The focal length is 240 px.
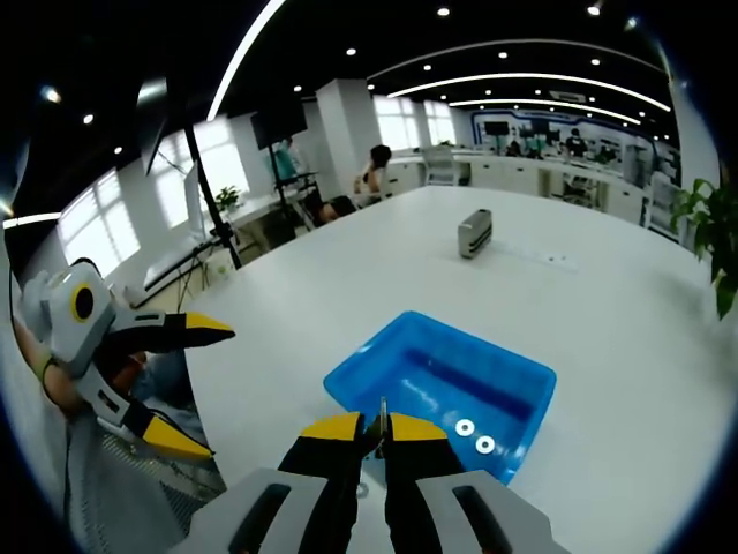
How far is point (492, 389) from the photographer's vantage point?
20.1 cm

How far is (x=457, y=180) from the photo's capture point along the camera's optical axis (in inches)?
97.41

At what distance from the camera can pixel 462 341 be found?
212mm

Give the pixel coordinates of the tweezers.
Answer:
(382, 416)

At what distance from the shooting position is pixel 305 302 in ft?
1.341

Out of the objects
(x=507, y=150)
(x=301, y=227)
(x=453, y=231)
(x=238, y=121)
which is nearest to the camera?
(x=453, y=231)

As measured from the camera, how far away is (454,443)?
17.3 centimetres

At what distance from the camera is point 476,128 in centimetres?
519.4

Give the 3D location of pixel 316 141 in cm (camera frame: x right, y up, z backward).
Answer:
(-102.9, 288.3, -378.6)

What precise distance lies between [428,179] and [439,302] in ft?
9.420

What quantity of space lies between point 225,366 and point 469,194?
3.134 feet

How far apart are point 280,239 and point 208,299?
2165 mm

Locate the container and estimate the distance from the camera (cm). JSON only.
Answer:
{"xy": [427, 381], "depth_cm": 23.5}

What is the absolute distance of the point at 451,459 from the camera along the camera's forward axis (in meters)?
0.062

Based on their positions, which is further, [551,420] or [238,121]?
[238,121]

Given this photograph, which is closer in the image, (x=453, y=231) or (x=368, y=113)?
(x=453, y=231)

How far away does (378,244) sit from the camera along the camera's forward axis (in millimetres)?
563

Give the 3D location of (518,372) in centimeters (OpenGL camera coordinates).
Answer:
(12.5, -6.5, -17.5)

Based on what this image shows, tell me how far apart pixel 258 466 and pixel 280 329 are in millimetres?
217
